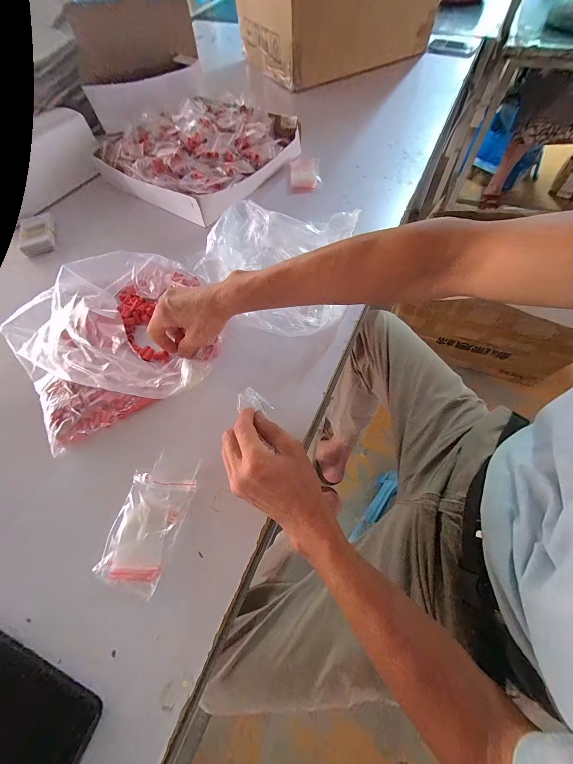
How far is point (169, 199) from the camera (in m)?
0.58
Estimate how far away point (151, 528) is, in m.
0.30
